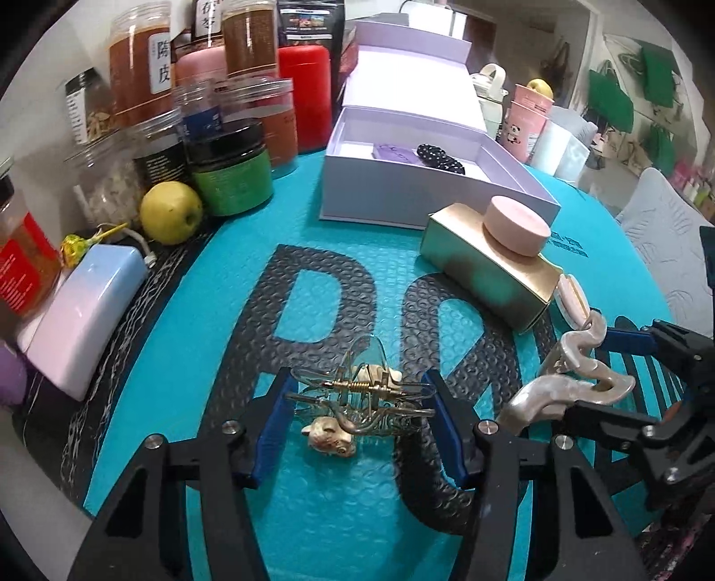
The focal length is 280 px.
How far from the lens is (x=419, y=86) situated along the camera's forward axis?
336mm

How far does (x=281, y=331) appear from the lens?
0.15m

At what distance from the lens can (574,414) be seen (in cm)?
9.8

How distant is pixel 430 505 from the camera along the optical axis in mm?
98

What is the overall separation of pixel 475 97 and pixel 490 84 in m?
0.06

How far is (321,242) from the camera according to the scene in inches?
8.18

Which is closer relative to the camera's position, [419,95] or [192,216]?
[192,216]

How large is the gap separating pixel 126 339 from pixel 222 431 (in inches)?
5.29

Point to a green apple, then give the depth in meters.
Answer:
(170,212), 0.170 meters

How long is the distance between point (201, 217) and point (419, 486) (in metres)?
0.25

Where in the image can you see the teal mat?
(312, 250)

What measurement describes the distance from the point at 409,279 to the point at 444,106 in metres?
0.34

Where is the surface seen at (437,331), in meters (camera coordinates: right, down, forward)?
(0.051, 0.018, 0.165)

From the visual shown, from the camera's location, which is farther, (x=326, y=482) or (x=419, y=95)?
(x=419, y=95)

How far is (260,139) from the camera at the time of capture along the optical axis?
195 mm

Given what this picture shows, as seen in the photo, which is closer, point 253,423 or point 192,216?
point 253,423

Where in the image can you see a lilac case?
(85,308)

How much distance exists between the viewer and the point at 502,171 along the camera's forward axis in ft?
0.98

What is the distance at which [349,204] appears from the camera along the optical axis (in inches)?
8.46

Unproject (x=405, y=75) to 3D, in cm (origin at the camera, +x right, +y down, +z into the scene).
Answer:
(8.4, -38.0, 33.9)
